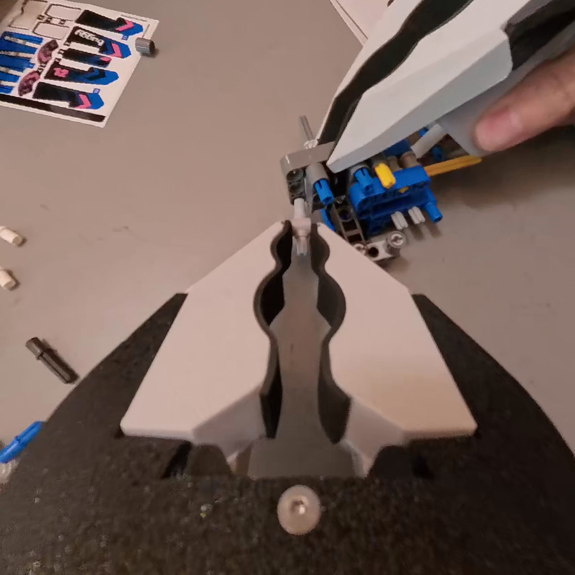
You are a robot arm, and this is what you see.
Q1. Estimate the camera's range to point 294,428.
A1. 14.4 centimeters

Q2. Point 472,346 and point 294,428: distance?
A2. 8.6 centimeters

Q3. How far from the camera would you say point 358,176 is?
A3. 13.1 centimeters

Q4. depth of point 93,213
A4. 17.0 centimeters

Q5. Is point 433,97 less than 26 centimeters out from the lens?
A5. yes

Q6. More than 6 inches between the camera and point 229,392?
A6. no

